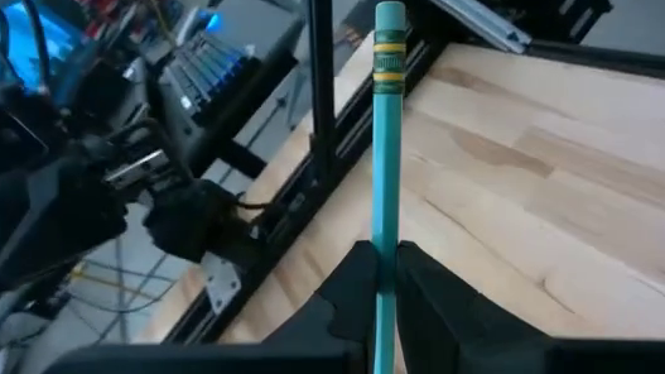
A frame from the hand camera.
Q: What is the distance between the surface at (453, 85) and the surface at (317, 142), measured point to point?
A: 16.8 cm
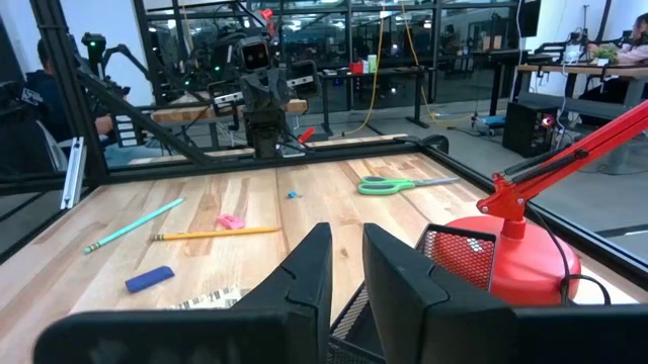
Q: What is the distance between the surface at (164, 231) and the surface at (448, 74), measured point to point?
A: 472.5 cm
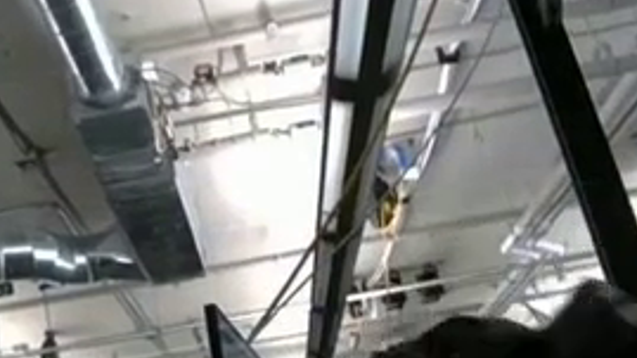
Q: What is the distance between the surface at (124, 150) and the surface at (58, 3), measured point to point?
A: 79.0 cm
